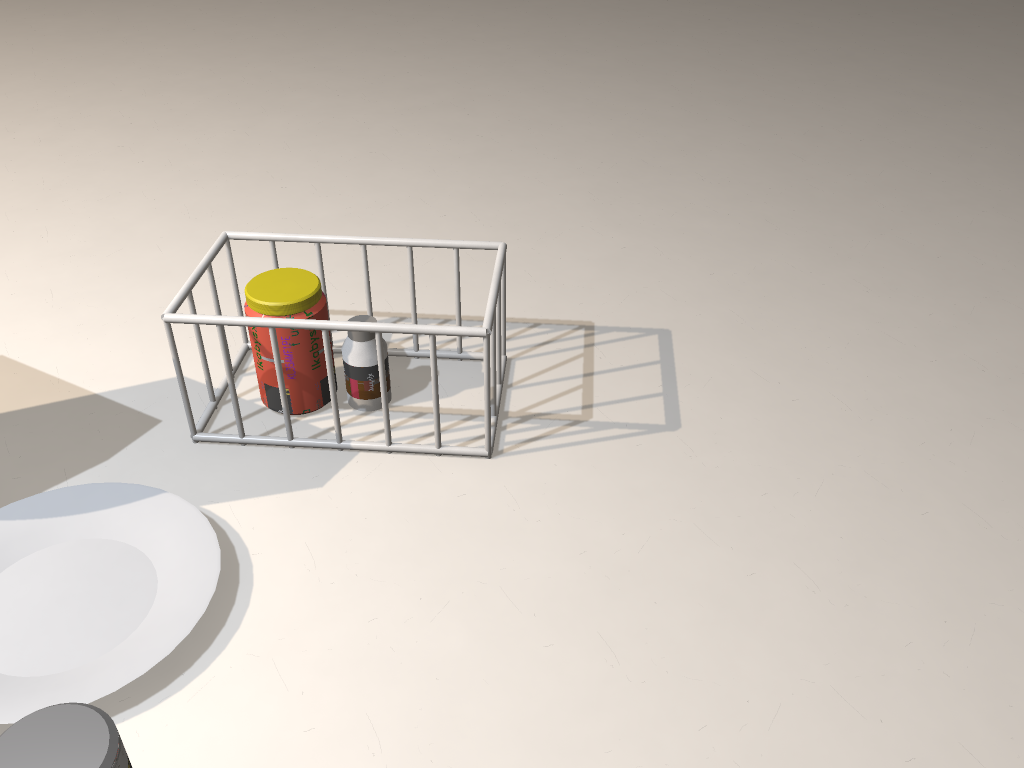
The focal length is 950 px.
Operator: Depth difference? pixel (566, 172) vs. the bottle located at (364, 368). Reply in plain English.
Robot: The extra depth of pixel (566, 172) over the bottle located at (364, 368) is 534 millimetres.
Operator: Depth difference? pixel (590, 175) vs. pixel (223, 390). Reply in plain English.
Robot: The extra depth of pixel (590, 175) over pixel (223, 390) is 478 millimetres.
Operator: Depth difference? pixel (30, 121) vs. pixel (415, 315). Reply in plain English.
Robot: The extra depth of pixel (30, 121) over pixel (415, 315) is 631 millimetres.
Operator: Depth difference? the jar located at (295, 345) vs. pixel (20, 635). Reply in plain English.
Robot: The extra depth of the jar located at (295, 345) over pixel (20, 635) is 182 millimetres.
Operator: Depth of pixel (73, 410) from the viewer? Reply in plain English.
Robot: The distance from the camera to pixel (73, 410) is 973 millimetres.
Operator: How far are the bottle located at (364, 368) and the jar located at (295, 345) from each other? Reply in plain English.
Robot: Between the bottle located at (364, 368) and the jar located at (295, 345), the distance is 71 millimetres.
